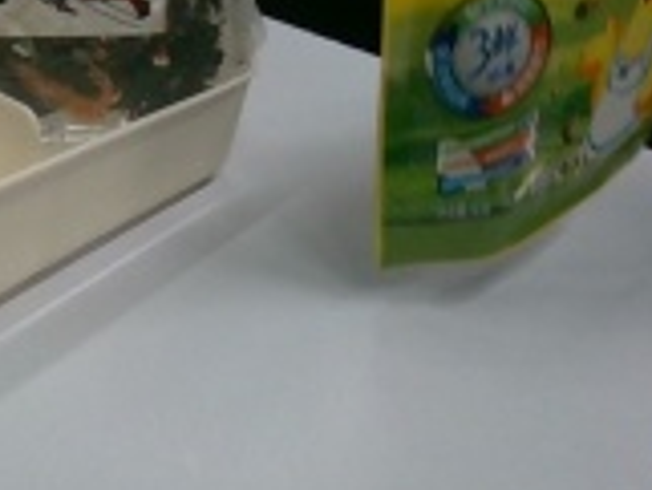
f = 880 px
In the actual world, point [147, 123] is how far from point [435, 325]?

5.0 inches

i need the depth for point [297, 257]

13.7 inches

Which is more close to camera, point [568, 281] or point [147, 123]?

Point [147, 123]

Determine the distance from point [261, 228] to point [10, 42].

4.7 inches

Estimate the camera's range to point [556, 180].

13.2 inches

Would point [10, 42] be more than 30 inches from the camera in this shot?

No

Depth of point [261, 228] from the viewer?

14.2 inches

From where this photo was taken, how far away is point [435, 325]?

12.9 inches

